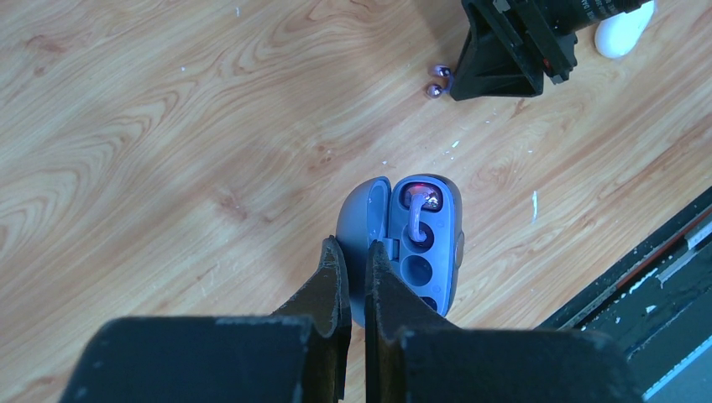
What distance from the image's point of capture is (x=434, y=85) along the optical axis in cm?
32.8

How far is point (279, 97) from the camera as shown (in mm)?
308

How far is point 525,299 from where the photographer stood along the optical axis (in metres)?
0.374

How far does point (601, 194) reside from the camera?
1.234 feet

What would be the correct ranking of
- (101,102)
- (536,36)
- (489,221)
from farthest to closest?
(489,221) > (101,102) > (536,36)

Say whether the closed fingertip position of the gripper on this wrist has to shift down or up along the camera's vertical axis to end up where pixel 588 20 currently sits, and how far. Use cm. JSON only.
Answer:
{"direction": "up", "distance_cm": 12.7}

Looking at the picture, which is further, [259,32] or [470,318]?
[470,318]

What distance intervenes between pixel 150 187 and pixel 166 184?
0.013m

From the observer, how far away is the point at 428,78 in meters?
0.329

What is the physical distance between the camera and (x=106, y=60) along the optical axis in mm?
281

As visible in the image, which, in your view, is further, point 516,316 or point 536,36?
point 516,316

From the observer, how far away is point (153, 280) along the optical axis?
1.005 feet

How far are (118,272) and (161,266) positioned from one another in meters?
0.034

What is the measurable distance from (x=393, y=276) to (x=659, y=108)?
1.398 ft

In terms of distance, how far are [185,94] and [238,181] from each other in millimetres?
82

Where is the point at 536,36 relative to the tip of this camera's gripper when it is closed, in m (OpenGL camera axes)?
(0.107, 0.120, -0.070)

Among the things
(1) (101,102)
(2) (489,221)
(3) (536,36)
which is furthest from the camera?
(2) (489,221)

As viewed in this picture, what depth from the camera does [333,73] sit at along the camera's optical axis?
0.314 metres

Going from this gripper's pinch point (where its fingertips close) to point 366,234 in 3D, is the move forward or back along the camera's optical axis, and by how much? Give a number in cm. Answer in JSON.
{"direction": "back", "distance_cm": 2.0}

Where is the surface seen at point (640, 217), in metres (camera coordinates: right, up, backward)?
(0.300, -0.014, -0.388)

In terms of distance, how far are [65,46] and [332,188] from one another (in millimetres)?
233

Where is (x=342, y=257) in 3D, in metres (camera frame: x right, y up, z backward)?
(-0.007, -0.018, -0.122)

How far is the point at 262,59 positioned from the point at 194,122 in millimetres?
77

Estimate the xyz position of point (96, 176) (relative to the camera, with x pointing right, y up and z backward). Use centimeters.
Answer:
(-21.5, 2.3, -28.9)

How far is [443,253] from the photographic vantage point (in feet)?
0.447

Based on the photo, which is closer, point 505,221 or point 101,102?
point 101,102

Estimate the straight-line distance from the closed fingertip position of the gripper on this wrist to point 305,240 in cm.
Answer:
18.4
